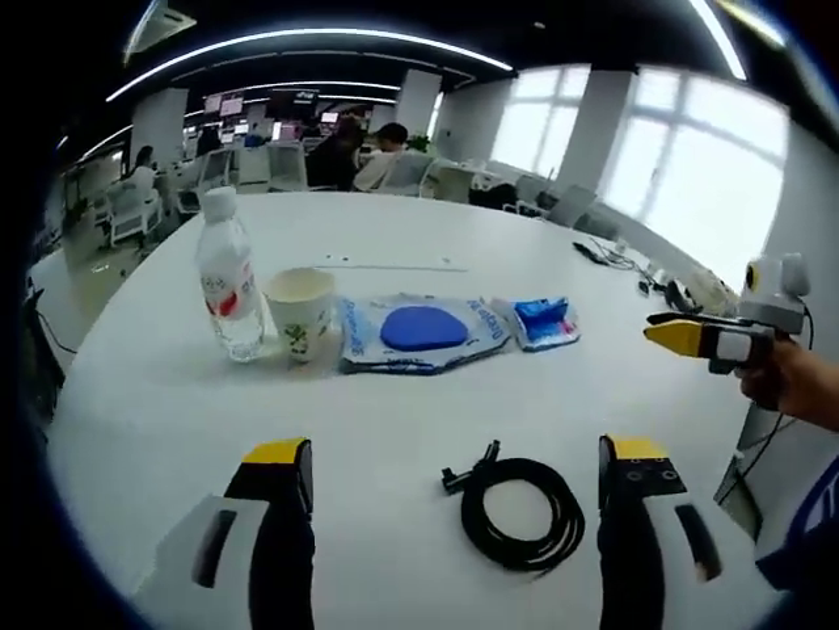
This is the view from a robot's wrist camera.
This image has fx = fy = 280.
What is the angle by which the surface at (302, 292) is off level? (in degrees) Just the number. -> 3
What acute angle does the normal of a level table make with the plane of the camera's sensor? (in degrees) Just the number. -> 35
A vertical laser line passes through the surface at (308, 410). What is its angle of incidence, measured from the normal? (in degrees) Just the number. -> 0
